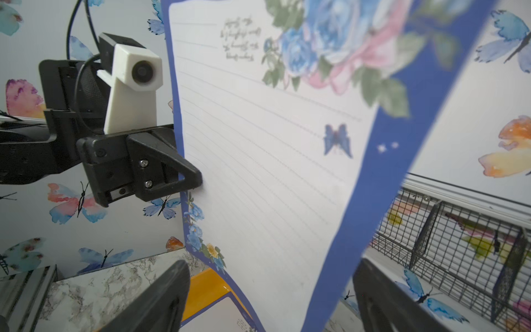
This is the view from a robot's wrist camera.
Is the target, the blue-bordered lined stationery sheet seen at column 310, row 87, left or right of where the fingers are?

right

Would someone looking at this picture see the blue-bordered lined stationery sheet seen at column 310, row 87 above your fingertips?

yes

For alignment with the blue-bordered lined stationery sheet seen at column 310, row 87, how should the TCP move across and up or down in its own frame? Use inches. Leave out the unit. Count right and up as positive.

[0.7, 3.2]

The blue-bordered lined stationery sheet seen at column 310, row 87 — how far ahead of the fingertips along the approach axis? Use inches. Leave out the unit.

0.8

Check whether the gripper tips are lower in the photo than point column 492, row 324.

no

